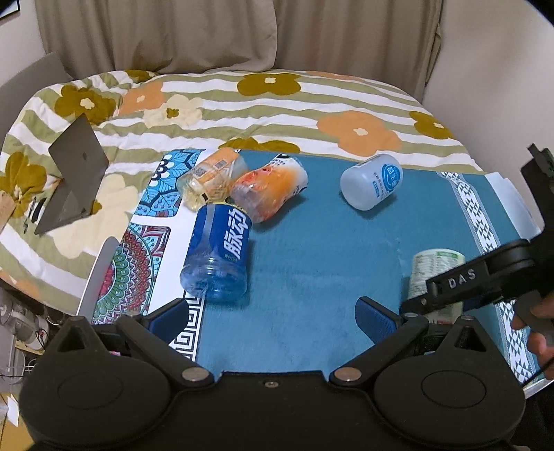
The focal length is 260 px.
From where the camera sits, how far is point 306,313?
260 millimetres

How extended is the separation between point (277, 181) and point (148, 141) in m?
0.657

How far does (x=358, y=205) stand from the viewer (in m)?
0.326

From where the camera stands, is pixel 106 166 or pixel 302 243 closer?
pixel 302 243

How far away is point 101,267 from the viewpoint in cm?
24.9

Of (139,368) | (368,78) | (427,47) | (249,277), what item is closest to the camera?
(139,368)

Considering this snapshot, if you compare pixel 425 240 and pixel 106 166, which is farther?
pixel 106 166

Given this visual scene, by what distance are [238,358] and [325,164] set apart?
0.308 meters

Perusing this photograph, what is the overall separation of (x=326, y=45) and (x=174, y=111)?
88.2cm

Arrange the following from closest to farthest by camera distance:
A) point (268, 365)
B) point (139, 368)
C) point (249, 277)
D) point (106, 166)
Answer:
point (139, 368) → point (268, 365) → point (249, 277) → point (106, 166)

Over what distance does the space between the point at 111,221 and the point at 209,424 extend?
0.633 metres

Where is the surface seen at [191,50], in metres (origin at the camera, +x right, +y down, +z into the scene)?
(-0.420, -1.006, 1.041)

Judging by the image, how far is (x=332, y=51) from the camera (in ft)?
3.571

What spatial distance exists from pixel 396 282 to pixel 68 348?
0.309 m

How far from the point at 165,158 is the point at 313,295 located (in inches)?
12.78

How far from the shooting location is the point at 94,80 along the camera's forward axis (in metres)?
0.900

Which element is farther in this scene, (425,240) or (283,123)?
(283,123)

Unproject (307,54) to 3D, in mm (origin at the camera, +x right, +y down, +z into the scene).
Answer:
(192, -1001, 1115)

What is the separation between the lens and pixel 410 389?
0.050m

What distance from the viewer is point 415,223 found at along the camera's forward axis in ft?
1.084

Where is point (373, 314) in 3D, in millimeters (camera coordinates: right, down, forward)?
(51, 37, 119)

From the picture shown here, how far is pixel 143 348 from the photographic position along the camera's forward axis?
0.231 feet

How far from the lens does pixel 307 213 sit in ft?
1.094
